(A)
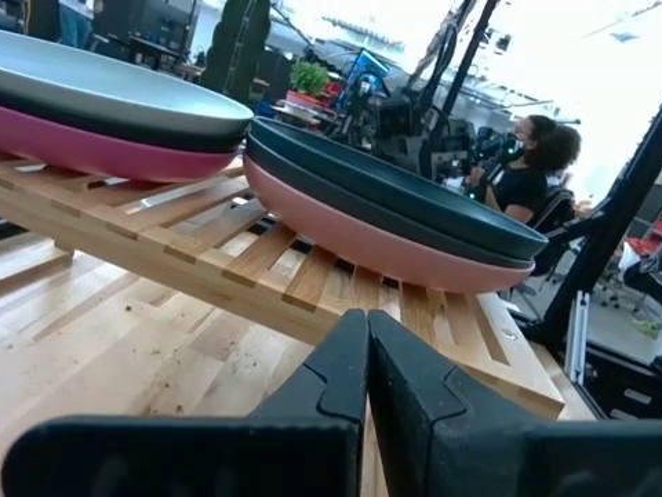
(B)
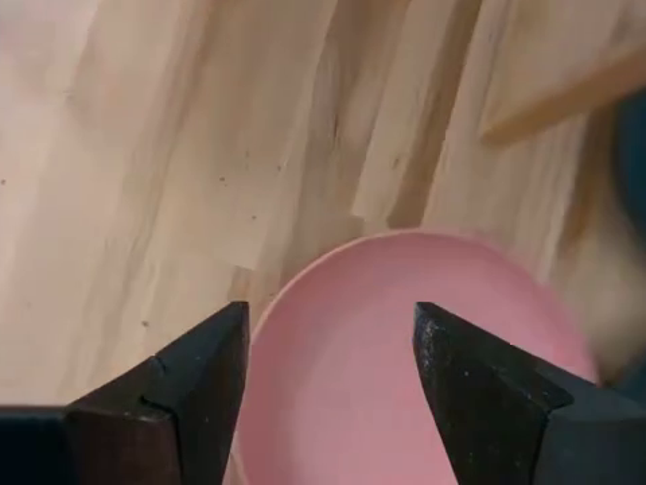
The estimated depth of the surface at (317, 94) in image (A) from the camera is 2677 millimetres.
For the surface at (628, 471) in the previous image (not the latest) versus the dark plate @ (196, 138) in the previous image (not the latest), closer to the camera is the surface at (628, 471) in the previous image (not the latest).
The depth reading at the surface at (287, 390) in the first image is 65 millimetres.
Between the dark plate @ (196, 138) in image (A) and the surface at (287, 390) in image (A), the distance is 212 millimetres.
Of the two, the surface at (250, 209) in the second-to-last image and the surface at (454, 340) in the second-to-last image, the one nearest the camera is the surface at (454, 340) in the second-to-last image.
